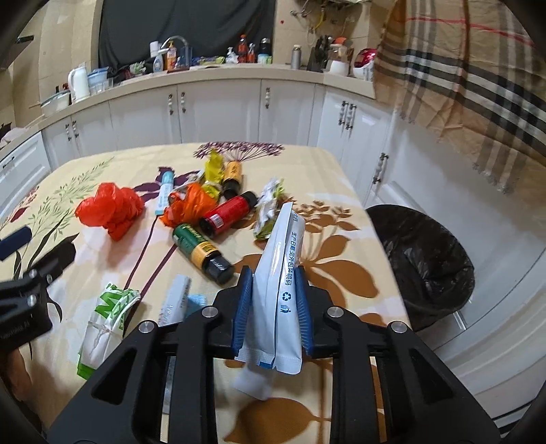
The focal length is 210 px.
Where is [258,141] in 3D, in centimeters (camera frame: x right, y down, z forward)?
(-9.3, -45.4, 115.7)

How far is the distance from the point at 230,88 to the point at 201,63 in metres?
0.644

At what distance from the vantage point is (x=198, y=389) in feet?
0.128

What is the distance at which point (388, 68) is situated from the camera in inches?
16.71

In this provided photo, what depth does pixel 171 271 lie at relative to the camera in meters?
0.174

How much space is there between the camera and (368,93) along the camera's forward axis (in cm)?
61.2

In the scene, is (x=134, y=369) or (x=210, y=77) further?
(x=210, y=77)

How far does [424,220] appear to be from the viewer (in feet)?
1.308

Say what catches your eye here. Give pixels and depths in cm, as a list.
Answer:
- worktop (318, 170): 33.3 cm
- orange bag (186, 208): 19.7 cm
- green-printed wrapper (106, 318): 10.7 cm
- green-and-yellow bottle (201, 248): 17.0 cm
- red bottle (229, 213): 21.2 cm
- crumpled red bag (109, 210): 16.2 cm

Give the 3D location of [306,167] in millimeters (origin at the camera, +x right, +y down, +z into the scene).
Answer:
(54, -88, 341)

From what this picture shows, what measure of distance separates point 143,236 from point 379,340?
234mm

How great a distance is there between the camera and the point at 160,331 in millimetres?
64

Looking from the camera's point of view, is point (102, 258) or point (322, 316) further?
point (102, 258)

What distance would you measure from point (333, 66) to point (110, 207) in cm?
138.6

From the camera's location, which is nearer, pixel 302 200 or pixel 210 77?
pixel 302 200

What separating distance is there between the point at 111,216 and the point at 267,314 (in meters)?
0.182

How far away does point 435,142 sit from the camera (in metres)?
0.404

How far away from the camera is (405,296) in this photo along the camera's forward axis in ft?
1.130
